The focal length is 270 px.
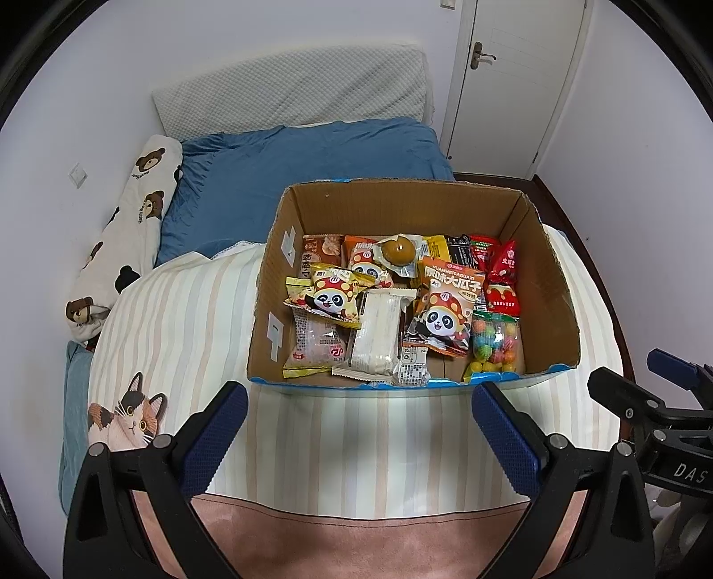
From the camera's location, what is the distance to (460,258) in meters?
0.342

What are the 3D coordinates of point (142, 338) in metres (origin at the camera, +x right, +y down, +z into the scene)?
(-0.340, 0.057, 0.327)

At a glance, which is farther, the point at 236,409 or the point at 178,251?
the point at 178,251

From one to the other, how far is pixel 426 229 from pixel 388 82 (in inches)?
50.29

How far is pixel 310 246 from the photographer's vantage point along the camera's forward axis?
39.1 centimetres

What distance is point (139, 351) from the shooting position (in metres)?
0.319

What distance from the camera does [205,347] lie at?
33.5cm

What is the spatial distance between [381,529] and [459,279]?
1.052 ft

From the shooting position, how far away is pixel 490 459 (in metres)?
0.265

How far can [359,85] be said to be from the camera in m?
1.109

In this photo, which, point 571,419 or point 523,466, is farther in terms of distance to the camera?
point 571,419

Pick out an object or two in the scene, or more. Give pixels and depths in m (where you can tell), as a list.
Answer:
- white door (512, 80)
- cardboard snack box (551, 284): 0.278 m
- bed (178, 320): 0.339 m
- bear-print pillow (129, 231)

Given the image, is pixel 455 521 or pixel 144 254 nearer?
pixel 455 521

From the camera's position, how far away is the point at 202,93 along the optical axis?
0.962 meters

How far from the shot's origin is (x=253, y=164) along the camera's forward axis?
1074mm

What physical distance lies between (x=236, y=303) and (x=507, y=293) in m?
0.381

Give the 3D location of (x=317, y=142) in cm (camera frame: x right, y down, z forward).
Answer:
(-20.6, -76.9, 114.4)

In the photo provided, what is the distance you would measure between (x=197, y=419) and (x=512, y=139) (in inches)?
86.27
